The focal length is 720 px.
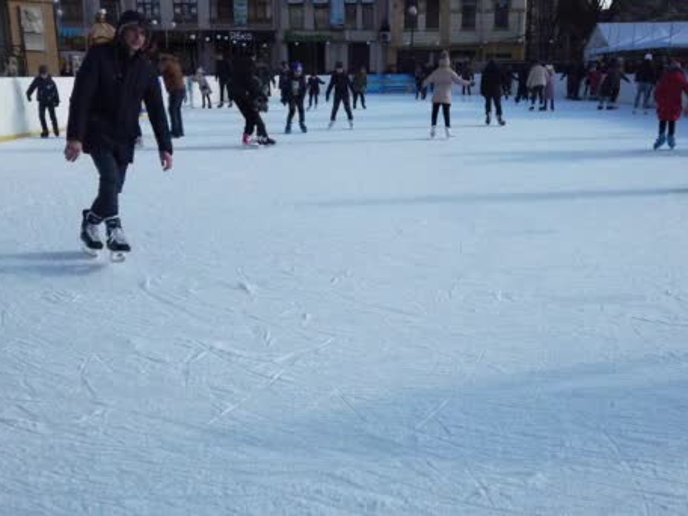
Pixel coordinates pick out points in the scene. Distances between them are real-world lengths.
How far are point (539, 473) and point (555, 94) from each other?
25.6m

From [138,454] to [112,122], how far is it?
2.18 metres

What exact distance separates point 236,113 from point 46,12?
14.8 ft

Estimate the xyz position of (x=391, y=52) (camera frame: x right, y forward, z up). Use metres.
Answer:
(2.52, 38.06, 10.92)

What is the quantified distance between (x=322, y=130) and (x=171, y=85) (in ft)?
8.99

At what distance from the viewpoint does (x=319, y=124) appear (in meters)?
13.7

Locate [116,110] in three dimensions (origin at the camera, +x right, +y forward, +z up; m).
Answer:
(-1.12, 3.55, 0.72)

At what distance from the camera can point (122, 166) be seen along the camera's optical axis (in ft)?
12.3

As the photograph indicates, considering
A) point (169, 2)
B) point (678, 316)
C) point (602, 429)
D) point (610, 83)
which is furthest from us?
point (169, 2)

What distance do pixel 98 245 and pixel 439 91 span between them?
7701mm

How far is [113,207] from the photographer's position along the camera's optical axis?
12.3 ft

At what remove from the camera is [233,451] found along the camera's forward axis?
185cm

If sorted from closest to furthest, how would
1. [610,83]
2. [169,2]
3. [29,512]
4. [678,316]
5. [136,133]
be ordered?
[29,512] < [678,316] < [136,133] < [610,83] < [169,2]

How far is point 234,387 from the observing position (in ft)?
7.37

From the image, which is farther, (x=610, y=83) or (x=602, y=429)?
(x=610, y=83)

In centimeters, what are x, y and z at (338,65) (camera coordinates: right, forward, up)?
(-9, 1254, 336)

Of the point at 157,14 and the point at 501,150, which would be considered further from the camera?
the point at 157,14

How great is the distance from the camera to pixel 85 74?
339 cm

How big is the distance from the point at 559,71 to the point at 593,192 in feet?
75.3

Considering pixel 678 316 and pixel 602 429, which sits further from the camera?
pixel 678 316

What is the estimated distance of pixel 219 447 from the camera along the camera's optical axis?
1.88 metres

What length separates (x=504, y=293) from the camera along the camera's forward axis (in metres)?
3.21

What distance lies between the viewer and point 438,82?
10559 mm
